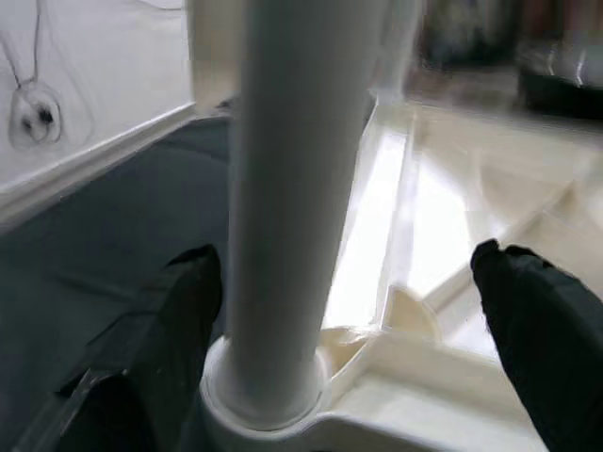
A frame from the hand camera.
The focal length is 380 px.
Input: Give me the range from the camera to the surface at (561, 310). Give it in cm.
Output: 7.0
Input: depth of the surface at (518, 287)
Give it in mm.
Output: 82
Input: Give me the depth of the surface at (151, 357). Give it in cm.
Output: 6.4
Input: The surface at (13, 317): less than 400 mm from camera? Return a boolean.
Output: true
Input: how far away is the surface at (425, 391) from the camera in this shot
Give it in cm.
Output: 15.6
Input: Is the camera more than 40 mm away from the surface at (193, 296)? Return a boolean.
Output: true
